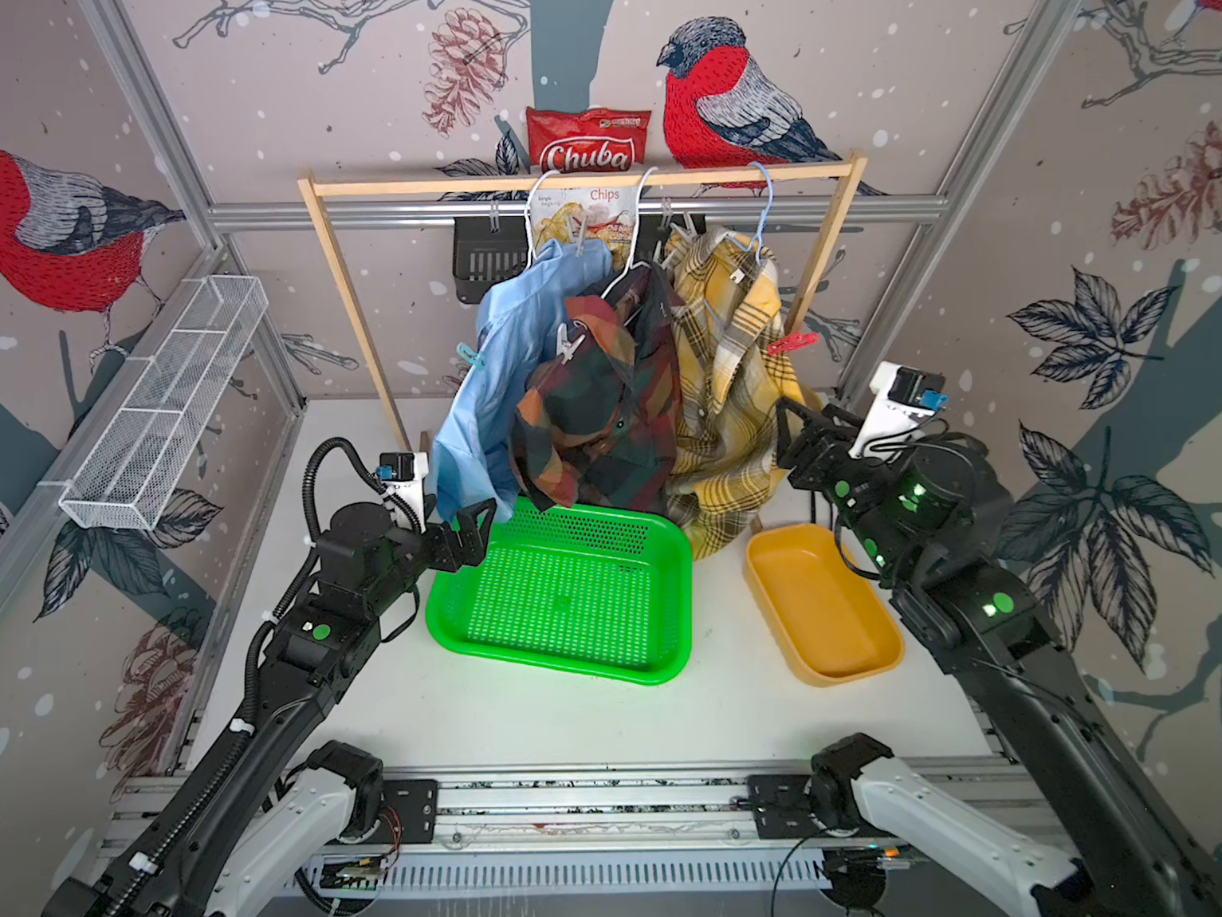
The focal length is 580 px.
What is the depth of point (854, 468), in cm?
53.8
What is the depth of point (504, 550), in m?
1.00
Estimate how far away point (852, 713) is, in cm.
83.4
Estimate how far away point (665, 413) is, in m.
0.97
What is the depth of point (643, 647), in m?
0.89
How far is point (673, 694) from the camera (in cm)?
84.9
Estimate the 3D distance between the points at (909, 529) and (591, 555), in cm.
57.7
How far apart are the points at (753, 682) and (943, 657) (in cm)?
44.2
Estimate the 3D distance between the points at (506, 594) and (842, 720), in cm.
52.5
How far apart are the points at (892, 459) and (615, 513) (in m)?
0.45
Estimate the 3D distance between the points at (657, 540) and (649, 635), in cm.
14.8
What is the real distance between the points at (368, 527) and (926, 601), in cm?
47.8
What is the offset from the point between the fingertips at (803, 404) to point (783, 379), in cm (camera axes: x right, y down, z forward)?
-1.4, -3.0, 1.9
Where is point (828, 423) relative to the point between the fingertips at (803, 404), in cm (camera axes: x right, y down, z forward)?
-1.3, 2.4, -8.3
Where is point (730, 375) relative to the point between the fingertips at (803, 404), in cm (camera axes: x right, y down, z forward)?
-5.9, -3.9, 6.4
